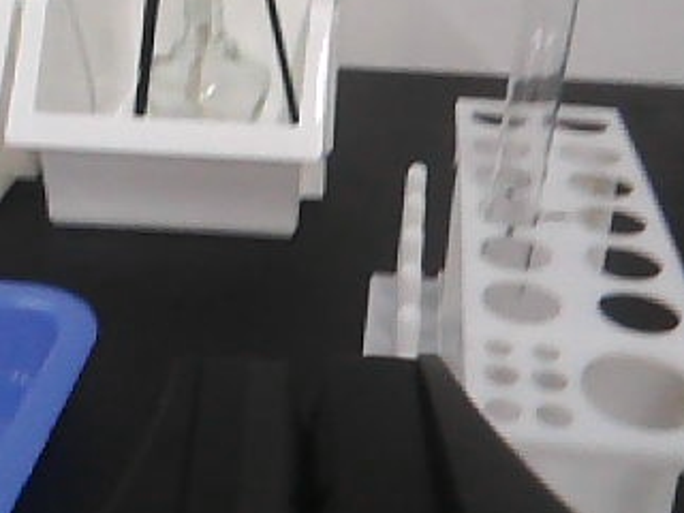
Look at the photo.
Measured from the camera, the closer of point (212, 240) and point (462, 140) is point (462, 140).
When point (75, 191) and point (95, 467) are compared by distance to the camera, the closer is point (95, 467).
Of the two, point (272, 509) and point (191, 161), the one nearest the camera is point (272, 509).
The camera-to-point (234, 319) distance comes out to 49 cm.
